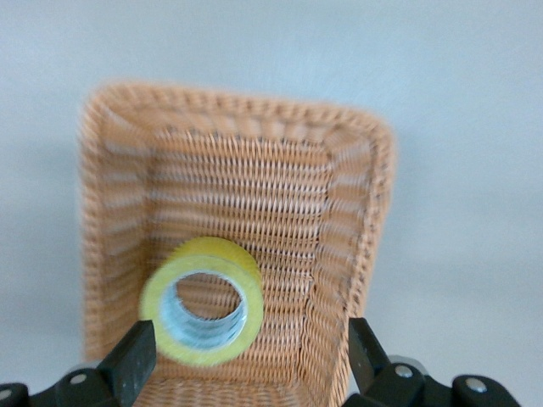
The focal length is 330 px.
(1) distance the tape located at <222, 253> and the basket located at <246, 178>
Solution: ~72 mm
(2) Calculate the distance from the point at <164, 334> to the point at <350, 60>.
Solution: Roughly 304 mm.
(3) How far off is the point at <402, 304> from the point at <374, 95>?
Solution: Roughly 219 mm in a straight line.
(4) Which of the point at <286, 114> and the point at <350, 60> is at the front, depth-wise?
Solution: It looks like the point at <286, 114> is nearer.
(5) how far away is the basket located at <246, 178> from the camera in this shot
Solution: Roughly 309 mm from the viewpoint.
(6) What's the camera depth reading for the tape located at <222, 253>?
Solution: I'd say 298 mm.
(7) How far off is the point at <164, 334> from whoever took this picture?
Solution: It's roughly 306 mm from the lens.
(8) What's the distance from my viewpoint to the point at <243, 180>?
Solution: Close to 310 mm.
